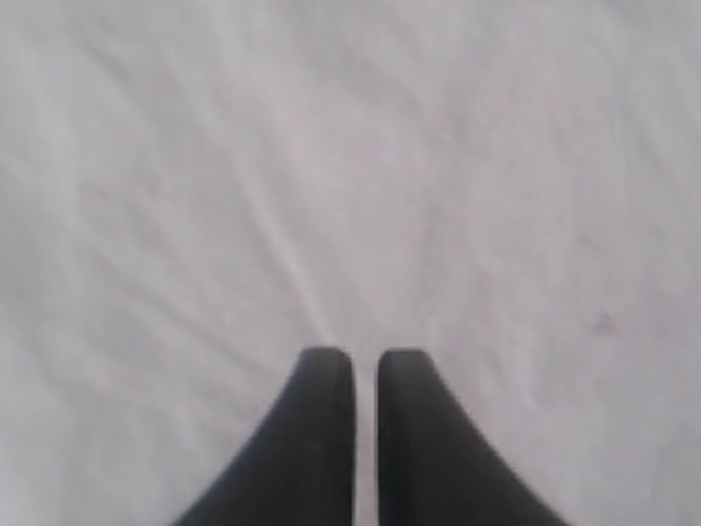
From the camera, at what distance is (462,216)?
216mm

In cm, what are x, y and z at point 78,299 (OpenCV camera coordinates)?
(-5.4, 0.7, 19.9)

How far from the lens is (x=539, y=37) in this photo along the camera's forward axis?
218mm

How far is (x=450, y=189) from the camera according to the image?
215 millimetres

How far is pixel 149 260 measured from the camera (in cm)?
20.2

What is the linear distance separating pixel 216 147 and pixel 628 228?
0.094 m

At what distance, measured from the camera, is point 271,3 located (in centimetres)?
20.4

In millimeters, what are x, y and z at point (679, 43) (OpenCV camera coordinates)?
(75, -50, 226)

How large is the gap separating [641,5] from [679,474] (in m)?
0.108

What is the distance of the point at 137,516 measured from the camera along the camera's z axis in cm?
20.4

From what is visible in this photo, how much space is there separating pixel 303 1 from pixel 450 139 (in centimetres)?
4.2

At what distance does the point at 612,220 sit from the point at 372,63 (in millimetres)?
65

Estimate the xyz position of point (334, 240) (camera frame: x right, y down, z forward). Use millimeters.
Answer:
(-3, -5, 210)

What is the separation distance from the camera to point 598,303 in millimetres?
225

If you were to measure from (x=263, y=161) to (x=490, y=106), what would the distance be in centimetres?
5.1

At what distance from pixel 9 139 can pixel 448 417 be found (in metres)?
0.123

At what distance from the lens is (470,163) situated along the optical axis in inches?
8.49

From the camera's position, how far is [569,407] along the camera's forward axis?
0.737ft
